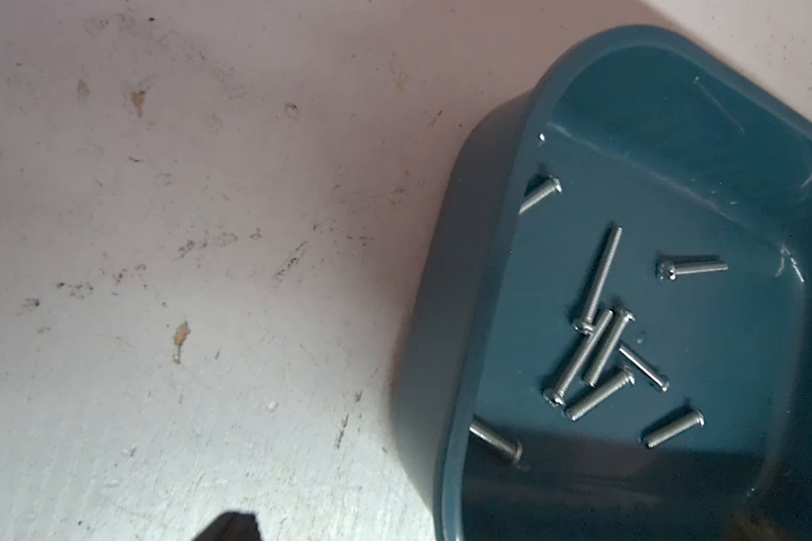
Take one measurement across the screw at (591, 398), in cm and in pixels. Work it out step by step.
Actual size ~ 3.3 cm
Edge pixels: (567, 414), (632, 373)
Size in pixels = sqrt((632 - 567)**2 + (414 - 373)**2) = 77 px
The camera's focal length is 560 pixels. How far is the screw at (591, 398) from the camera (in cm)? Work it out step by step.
Distance from the camera = focal length * actual size / size in pixels = 560 * 3.3 / 77 = 24.0 cm
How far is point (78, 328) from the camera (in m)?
0.147
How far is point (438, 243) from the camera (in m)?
0.189
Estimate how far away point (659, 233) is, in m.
0.250
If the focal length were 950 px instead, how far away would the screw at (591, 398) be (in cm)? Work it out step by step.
Distance from the camera = focal length * actual size / size in pixels = 950 * 3.3 / 77 = 40.7 cm
